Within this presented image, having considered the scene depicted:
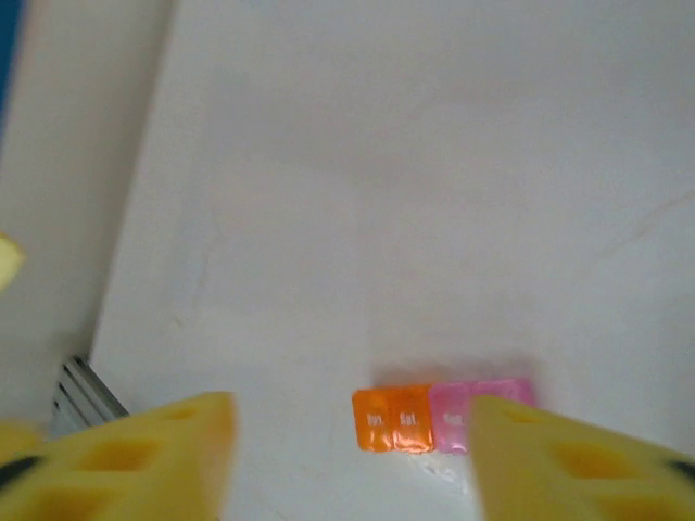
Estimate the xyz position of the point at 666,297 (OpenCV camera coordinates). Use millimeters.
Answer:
(163, 19, 214)

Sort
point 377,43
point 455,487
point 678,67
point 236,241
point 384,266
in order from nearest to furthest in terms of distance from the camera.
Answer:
point 678,67, point 455,487, point 384,266, point 377,43, point 236,241

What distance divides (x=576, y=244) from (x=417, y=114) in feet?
0.47

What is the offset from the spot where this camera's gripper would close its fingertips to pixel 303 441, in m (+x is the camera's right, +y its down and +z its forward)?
(-0.035, 0.114, 0.252)

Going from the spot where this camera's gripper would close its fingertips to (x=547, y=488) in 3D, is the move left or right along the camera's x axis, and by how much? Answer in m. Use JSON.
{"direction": "right", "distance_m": 0.027}

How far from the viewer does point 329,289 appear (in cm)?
34.5

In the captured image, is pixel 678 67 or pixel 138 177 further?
pixel 138 177

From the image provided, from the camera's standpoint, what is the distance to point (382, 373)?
30.9cm

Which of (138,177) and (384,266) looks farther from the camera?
(138,177)

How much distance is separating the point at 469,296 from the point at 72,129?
21.61 inches

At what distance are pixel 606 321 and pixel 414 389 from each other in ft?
0.39

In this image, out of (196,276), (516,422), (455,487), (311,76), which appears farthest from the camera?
(196,276)

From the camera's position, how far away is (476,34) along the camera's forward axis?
0.29 meters

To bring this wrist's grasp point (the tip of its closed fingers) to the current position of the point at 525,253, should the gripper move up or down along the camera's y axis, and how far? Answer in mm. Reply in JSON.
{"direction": "up", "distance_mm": 38}

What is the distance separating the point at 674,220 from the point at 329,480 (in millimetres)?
284

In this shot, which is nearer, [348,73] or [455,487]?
[455,487]

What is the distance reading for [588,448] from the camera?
0.231 ft

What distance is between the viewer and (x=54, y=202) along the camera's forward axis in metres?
0.56

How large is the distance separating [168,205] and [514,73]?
39.5cm

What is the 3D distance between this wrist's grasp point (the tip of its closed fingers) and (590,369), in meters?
0.19

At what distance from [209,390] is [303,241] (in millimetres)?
186

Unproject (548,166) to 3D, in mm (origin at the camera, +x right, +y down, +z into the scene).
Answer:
(122, -56, 254)

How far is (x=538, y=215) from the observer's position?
255 mm

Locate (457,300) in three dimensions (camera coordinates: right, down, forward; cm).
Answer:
(7.4, 2.6, 28.0)

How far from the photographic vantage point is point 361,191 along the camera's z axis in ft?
1.10

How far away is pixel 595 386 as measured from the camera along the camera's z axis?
22.9cm

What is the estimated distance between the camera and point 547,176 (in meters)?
0.25
